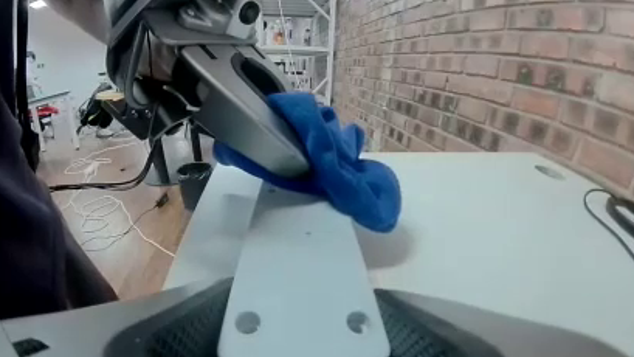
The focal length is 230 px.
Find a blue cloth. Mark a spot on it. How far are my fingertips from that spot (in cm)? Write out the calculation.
Where the fingertips would meet: at (292, 275), depth ≈ 10.7 cm
Blue cloth: at (361, 190), depth ≈ 13.2 cm
Forward = object depth - fingertip depth = 13.2 - 10.7 = 2.5 cm
Right of the fingertips ≈ 3.9 cm
Down from the fingertips ≈ -3.9 cm
Distance = √(forward² + right² + down²) = √(2.5² + 3.9² + (-3.9)²) = 6.1 cm
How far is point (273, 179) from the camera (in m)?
0.149
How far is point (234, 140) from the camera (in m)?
0.133
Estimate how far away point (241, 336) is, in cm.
6.5
